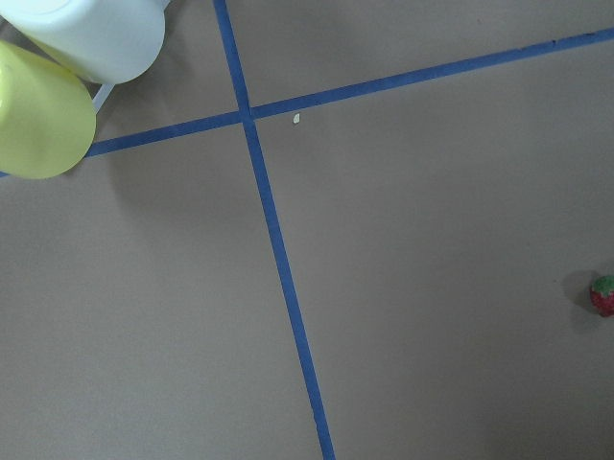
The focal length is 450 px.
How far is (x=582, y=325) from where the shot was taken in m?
0.385

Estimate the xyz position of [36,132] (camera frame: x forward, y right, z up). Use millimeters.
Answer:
(229, -139, 52)

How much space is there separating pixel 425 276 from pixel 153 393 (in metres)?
0.245

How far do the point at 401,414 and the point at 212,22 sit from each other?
0.359 m

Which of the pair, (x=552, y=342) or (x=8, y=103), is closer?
(x=8, y=103)

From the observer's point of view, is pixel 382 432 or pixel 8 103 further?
pixel 382 432

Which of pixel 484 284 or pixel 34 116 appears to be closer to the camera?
pixel 34 116

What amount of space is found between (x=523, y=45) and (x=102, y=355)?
43.2 cm

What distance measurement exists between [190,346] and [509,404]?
277 mm

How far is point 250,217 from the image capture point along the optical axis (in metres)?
0.365

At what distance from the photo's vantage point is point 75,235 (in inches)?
14.05

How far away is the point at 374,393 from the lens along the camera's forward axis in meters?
0.377

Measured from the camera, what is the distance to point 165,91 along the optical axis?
1.171 ft

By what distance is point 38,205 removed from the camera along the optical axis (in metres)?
0.354

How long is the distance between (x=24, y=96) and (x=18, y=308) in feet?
0.702

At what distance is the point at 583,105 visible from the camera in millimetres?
377

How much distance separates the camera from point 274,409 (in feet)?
1.221

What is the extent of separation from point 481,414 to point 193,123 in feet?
1.130

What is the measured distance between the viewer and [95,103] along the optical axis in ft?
1.120

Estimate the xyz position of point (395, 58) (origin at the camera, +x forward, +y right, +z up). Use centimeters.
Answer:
(36.6, 7.2, 14.3)

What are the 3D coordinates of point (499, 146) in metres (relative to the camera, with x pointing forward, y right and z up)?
(0.374, 0.161, 0.073)
